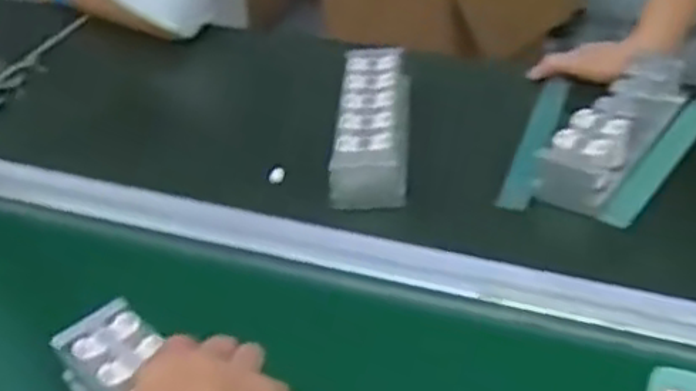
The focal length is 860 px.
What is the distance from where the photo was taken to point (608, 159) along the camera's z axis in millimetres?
693

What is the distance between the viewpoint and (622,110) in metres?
0.71

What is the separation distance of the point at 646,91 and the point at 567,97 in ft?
0.32

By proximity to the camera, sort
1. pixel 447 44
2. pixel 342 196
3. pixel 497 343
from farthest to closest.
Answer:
pixel 447 44 > pixel 497 343 > pixel 342 196

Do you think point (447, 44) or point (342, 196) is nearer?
point (342, 196)

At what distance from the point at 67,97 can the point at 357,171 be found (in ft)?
1.45

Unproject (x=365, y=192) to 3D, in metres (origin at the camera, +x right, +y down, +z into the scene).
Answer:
(0.015, -0.002, 0.701)

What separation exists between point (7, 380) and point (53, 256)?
0.782 ft

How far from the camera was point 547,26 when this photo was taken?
2.25 meters

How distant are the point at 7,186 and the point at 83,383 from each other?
0.30m

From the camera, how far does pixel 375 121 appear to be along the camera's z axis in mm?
738

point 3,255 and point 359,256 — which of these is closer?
point 359,256

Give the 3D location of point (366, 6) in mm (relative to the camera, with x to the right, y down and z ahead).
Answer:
(44, -427, 1970)

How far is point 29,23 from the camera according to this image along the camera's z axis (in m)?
1.14

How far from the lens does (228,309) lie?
1221 mm

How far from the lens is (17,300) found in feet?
4.08

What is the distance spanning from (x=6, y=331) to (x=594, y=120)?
93.4 cm

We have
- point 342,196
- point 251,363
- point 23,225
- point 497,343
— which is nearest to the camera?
point 251,363

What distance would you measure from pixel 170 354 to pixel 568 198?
33.3 centimetres

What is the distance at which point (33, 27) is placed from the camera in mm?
1143

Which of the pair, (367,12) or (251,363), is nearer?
(251,363)

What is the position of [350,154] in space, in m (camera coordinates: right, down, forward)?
(0.003, -0.033, 0.702)

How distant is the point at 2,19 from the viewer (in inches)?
43.36
